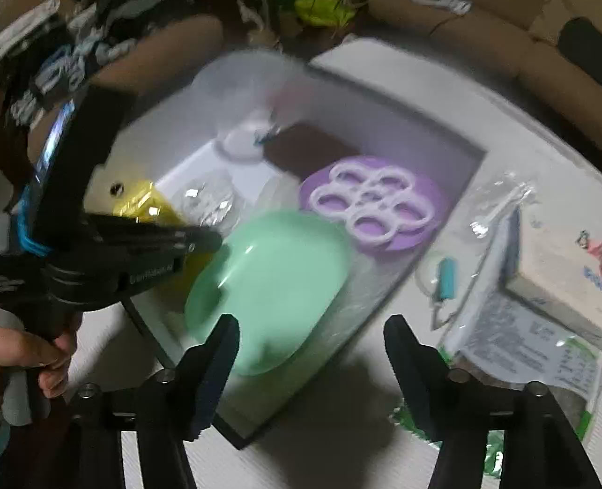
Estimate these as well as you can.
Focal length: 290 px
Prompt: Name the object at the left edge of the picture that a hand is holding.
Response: a black hand-held gripper

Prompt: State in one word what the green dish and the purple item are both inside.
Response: Box

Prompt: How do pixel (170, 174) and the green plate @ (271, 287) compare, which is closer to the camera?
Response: the green plate @ (271, 287)

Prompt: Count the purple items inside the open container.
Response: There is one purple item in the container.

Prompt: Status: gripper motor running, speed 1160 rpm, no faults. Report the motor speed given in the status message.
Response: 1160 rpm

